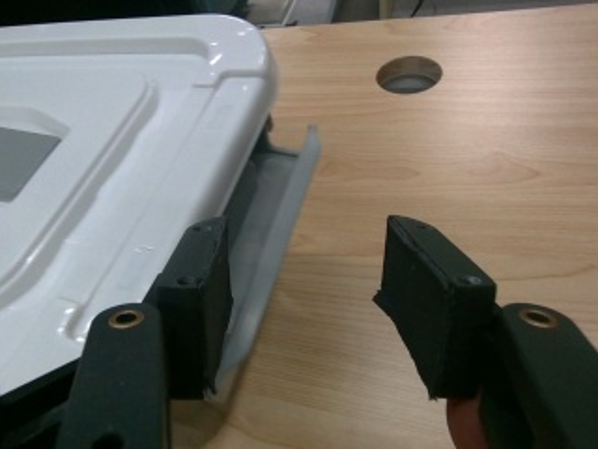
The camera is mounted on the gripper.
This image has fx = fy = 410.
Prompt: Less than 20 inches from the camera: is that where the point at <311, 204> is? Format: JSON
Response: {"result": true}

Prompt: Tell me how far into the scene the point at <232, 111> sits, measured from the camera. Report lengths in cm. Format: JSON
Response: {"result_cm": 15.7}

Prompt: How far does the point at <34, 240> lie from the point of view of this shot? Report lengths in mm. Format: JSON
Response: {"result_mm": 133}

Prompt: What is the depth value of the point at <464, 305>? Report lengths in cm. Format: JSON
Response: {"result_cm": 7.3}

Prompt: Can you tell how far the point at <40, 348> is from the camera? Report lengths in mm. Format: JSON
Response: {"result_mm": 97}

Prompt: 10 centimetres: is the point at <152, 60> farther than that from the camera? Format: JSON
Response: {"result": true}

